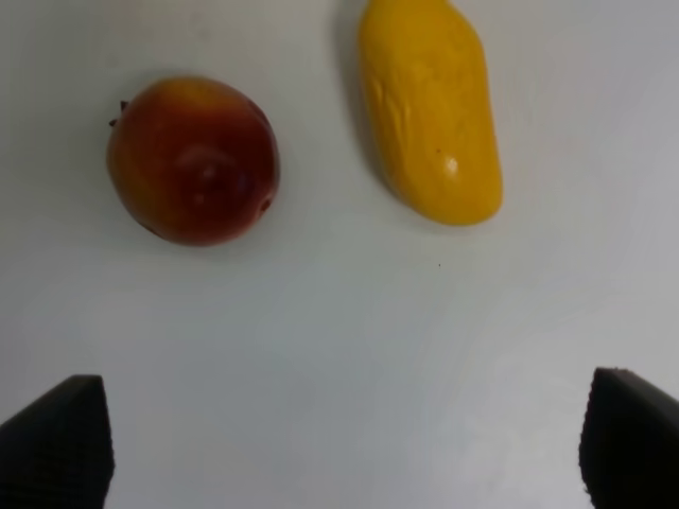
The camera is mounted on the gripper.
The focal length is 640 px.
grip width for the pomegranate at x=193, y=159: 78 mm
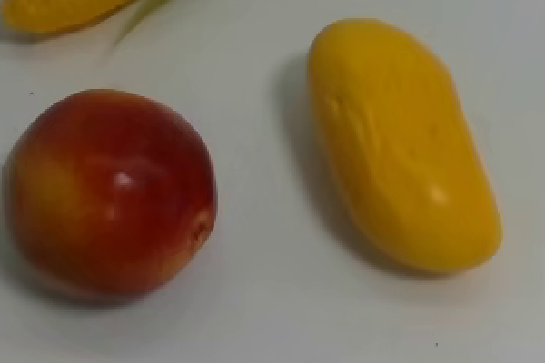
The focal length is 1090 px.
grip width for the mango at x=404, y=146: 59 mm
